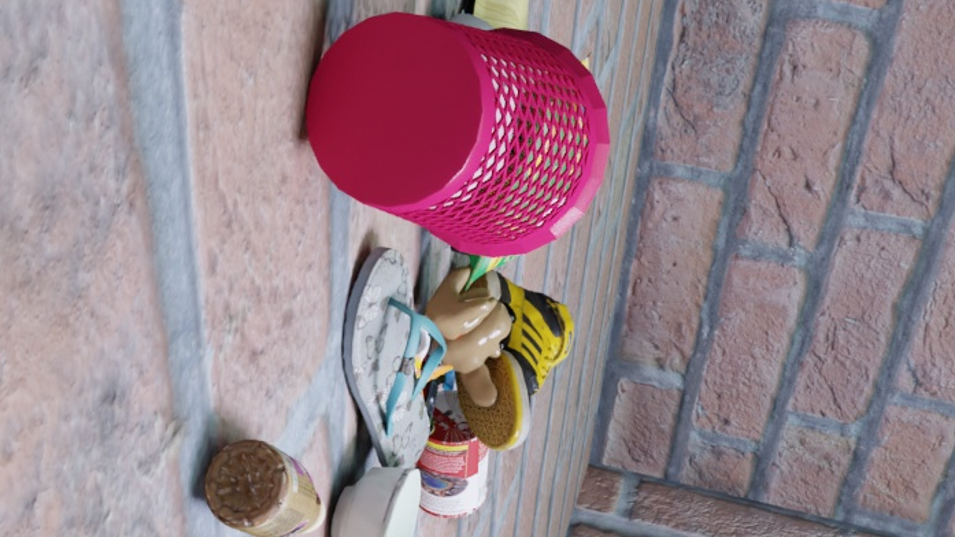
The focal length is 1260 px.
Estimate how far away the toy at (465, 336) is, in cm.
127.4
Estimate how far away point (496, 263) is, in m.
1.22
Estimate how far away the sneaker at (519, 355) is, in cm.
136.4
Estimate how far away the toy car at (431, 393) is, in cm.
130.7
